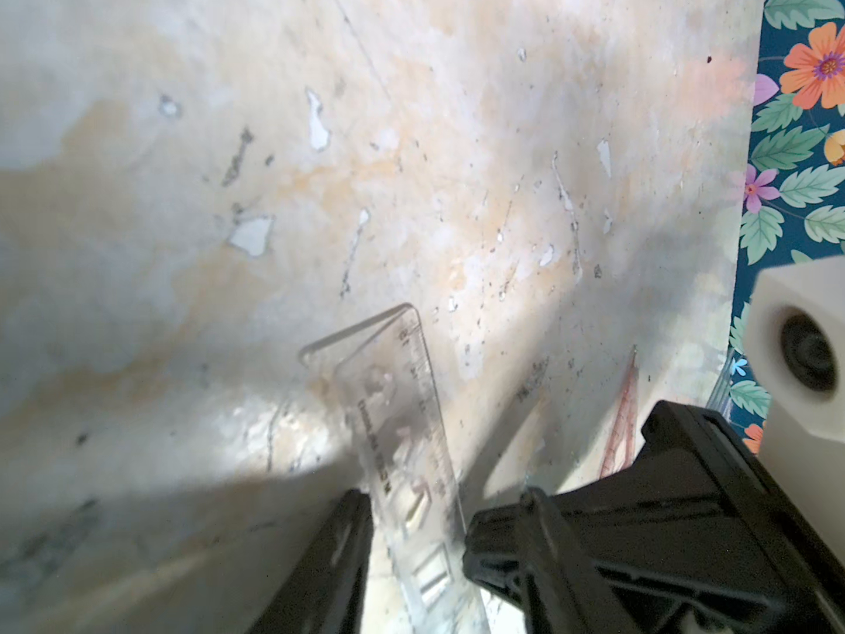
Viewed through the wrist-mounted camera, the ruler at pixel (393,395) is displaced vertically from the gripper's boresight by 0.018 m up.
Moving straight along its axis, the tool tip reaches the level of the pinkish set square at pixel (623,419) after 0.122 m.
To bring the tool in line with the pinkish set square at pixel (623,419), nudge it right.
